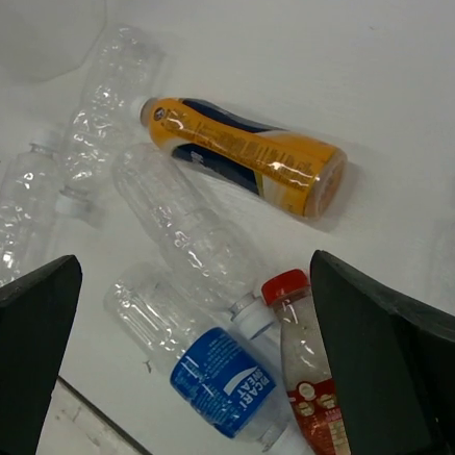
The lateral shift required before the jaws line up with the orange bottle at 248,154 is 38 mm right.
Laterally, the blue-labelled bottle at 207,357 lies away from the gripper tips by 4 mm right.
The distance between the camera and the orange bottle at 248,154 comes out to 333 mm.
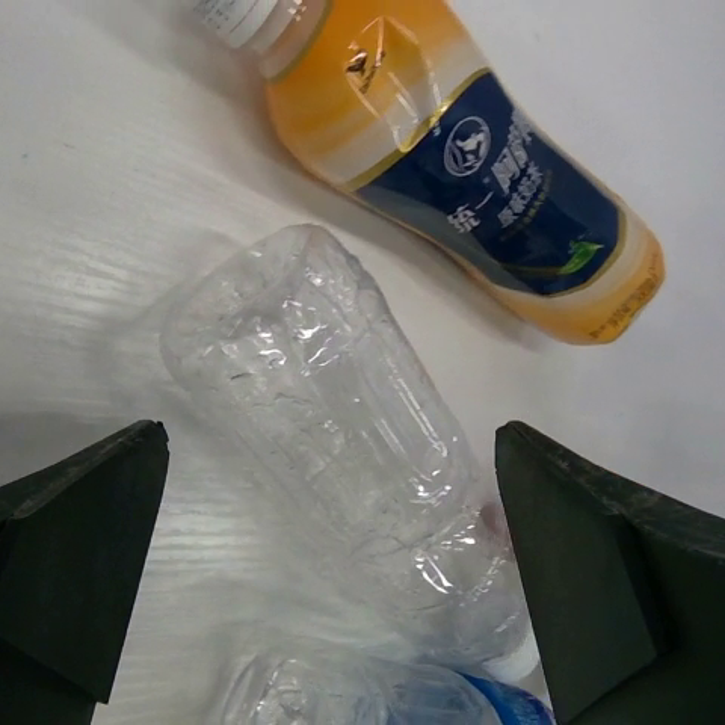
The lateral shift required before the jaws line up with the orange bottle at 456,166 is 36 mm right.
The distance between the camera and the orange bottle at 456,166 comes out to 173 mm.
